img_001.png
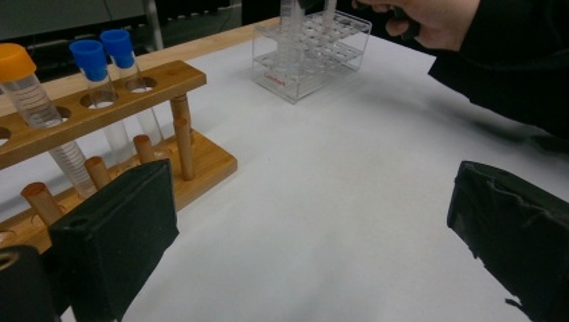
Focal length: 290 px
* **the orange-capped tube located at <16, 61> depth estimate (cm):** 14.5
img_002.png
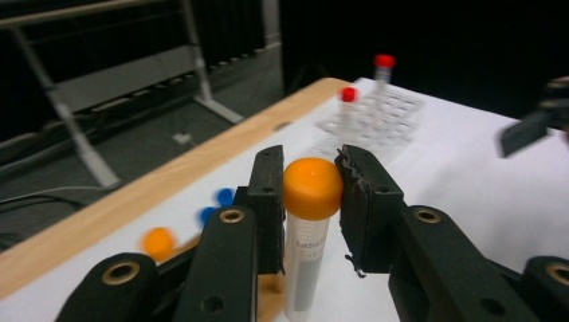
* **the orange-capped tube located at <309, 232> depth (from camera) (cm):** 9.7
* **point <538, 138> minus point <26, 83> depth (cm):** -137.6
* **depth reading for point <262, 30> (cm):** 256.8
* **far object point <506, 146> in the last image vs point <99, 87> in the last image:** point <99, 87> in the last image
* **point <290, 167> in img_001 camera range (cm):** 28.5
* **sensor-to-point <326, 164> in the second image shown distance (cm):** 9.6
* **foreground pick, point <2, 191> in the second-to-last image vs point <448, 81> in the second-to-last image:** point <2, 191> in the second-to-last image
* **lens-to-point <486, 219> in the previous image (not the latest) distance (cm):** 7.4
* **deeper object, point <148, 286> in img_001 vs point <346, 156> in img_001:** point <346, 156> in img_001
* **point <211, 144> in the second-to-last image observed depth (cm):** 27.6
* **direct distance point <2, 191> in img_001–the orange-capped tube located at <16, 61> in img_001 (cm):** 14.9
